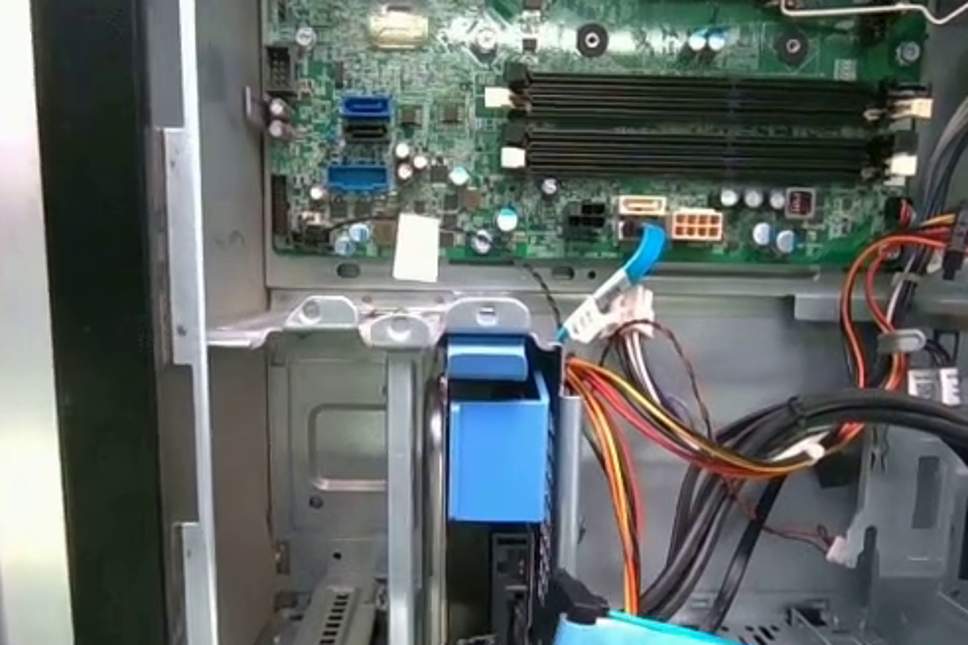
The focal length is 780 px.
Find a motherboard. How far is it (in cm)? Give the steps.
Position in the image: (537, 81)
Edge pixels: (263, 83), (920, 91)
Size in the image = √((920 - 263)² + (91 - 83)²) = 657 px
Real size ≈ 24.3 cm
Distance from the camera = focal length × real size / size in the image = 780 × 24.3 / 657 = 28.8 cm
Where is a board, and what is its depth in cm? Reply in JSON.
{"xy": [401, 16], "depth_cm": 29.2}
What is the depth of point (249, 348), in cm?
16.5
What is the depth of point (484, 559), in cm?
18.0
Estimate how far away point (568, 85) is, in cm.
29.1
